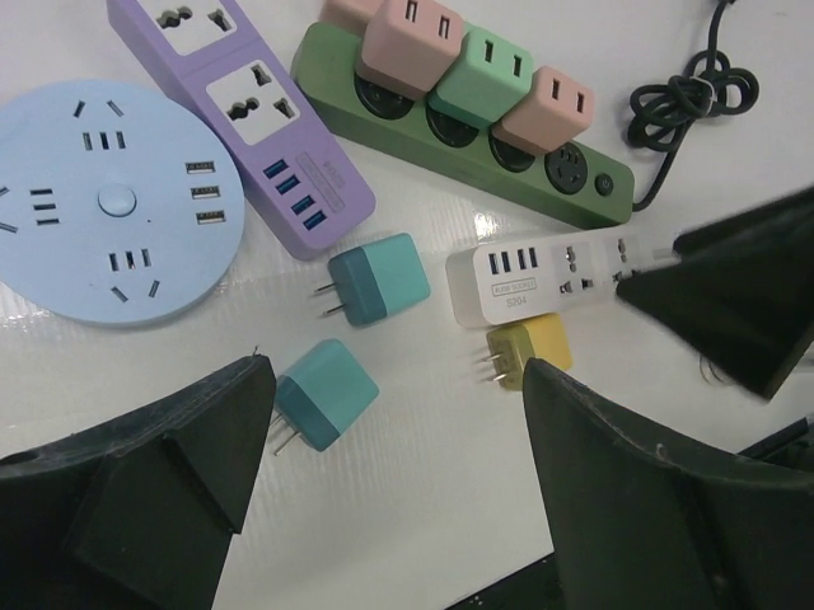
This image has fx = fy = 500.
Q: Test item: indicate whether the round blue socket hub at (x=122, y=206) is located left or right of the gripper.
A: Left.
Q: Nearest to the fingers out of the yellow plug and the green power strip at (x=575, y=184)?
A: The yellow plug.
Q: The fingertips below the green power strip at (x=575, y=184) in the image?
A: Yes.
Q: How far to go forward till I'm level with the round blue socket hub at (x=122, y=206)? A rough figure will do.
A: Around 3 inches.
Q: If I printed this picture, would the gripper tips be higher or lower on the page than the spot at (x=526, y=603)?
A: Higher.
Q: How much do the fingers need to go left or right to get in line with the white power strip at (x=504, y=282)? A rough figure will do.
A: Right: 2 inches.
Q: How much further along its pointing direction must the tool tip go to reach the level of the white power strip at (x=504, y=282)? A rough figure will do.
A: Around 5 inches.
